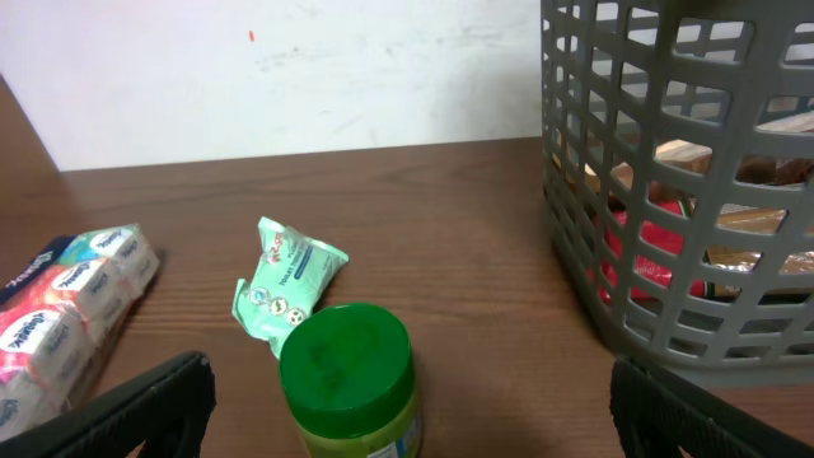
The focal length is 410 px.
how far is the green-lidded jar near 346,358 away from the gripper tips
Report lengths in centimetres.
Roughly 11.5 cm.

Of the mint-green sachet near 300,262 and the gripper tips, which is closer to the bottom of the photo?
The gripper tips.

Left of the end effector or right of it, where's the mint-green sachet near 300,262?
Left.

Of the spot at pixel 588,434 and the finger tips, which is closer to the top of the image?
The finger tips.

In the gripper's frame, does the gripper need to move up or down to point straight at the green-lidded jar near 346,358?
Down.

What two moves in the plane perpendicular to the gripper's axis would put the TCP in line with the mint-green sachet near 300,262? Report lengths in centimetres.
Left 8.8 cm and down 10.0 cm.

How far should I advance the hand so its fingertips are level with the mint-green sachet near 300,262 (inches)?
Roughly 8.6 in.

